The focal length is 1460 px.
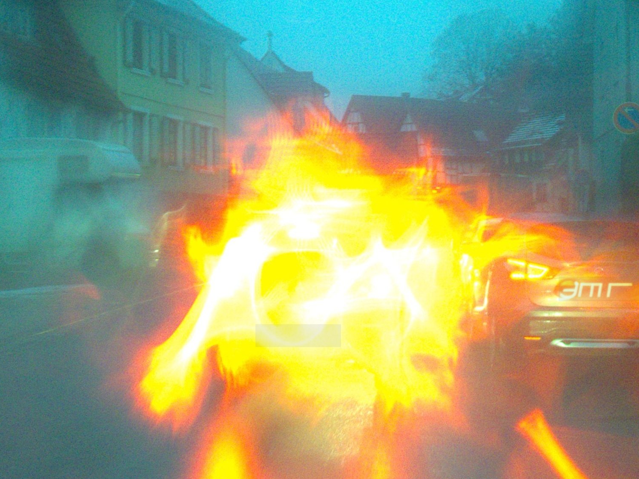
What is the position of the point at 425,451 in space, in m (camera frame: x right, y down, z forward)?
(0.69, 1.39, 9.61)

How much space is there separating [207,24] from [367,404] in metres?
37.0

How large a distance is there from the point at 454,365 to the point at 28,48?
2611 centimetres

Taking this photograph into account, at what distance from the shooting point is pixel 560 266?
43.4ft

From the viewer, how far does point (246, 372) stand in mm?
11869

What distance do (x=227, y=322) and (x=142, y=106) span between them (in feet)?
106

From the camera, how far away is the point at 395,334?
1182cm

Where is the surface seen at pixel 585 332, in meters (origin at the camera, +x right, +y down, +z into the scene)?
(2.39, 0.83, 13.18)

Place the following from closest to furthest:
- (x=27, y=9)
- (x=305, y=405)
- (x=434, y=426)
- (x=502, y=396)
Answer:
(x=434, y=426) < (x=305, y=405) < (x=502, y=396) < (x=27, y=9)

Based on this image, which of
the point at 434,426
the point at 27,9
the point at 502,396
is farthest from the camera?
the point at 27,9

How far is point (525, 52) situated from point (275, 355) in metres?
16.6

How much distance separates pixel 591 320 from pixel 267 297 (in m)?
3.17

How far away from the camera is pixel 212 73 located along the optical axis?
1939 inches

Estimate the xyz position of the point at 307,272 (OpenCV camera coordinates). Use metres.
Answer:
(-0.10, 0.27, 11.84)

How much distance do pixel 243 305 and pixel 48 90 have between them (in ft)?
85.9

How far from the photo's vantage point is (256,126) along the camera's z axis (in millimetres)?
69199

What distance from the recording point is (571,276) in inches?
519

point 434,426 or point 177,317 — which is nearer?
point 434,426

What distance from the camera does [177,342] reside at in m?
11.9

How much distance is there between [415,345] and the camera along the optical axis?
11.8 metres

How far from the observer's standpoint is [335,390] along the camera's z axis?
38.5 ft

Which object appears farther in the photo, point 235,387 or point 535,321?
point 535,321
